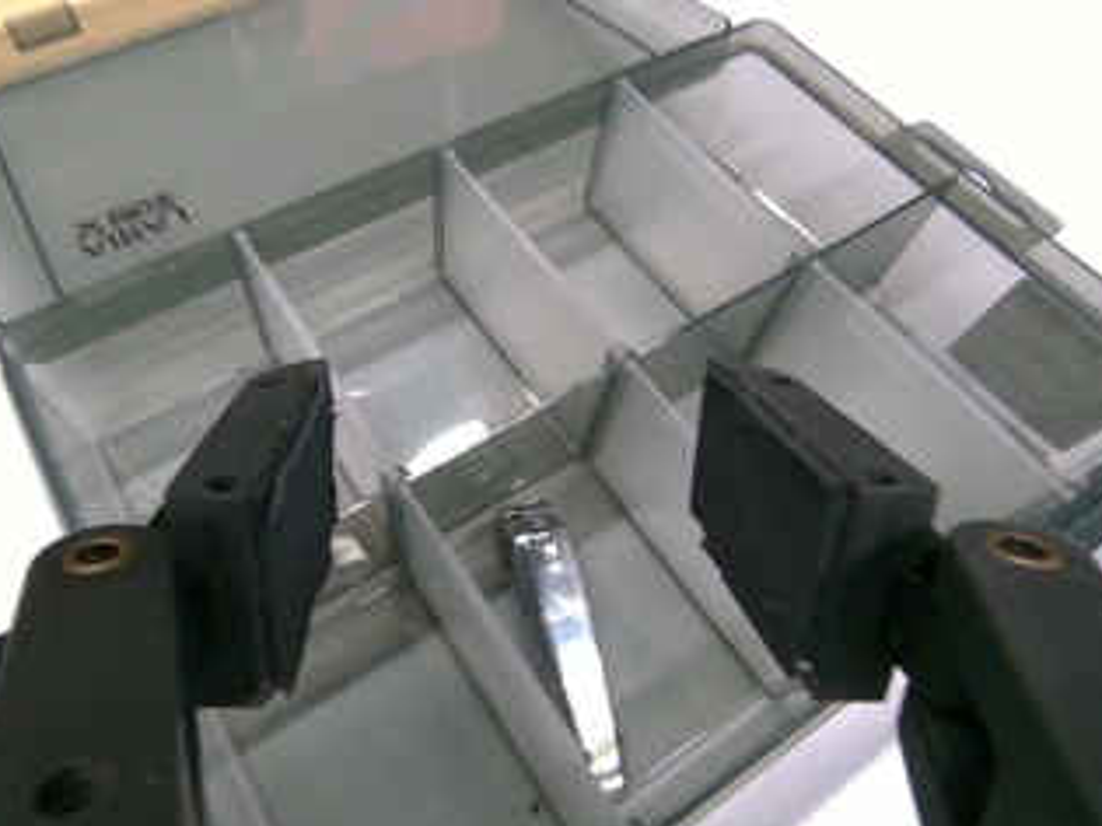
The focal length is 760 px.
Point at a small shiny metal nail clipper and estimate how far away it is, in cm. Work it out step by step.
Location: (564, 635)
Endpoints: (520, 507), (625, 777)
Size in pixels = sqrt((625 - 520)^2 + (777 - 507)^2) = 290 px
Real size: about 5.5 cm
Depth = focal length * real size / size in pixels = 760 * 5.5 / 290 = 14.4 cm
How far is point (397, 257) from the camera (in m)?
0.195
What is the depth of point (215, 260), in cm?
15.2
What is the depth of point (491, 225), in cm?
16.0
